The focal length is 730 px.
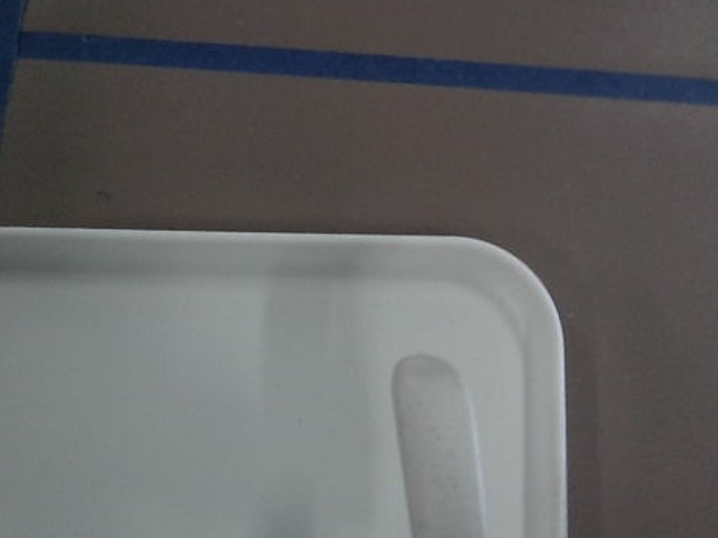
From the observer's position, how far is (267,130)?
0.242 m

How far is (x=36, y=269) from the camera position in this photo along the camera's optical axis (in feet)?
0.754

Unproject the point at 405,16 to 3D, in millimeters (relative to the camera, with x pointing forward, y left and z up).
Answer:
(251, -16, 88)

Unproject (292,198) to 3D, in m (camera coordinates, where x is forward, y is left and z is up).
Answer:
(0.237, 0.021, 0.023)

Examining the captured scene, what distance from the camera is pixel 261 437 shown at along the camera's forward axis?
0.722ft

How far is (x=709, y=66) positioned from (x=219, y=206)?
17.6 centimetres

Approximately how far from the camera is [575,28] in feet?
0.820

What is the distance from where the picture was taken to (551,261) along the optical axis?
0.232 m

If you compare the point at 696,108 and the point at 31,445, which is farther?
the point at 696,108

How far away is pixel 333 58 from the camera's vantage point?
0.811 ft

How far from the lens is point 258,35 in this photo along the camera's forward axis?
250 millimetres

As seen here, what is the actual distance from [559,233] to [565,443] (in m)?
0.067

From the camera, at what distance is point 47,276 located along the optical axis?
230mm

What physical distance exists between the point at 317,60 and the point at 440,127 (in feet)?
0.157

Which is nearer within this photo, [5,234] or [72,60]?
[5,234]

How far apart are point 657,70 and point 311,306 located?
0.476ft

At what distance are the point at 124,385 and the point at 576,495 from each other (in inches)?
5.52

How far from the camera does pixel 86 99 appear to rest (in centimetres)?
24.5

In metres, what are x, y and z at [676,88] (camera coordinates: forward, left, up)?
(0.245, -0.110, 0.063)

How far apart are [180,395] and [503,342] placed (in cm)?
10.0

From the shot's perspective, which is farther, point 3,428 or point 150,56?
point 150,56
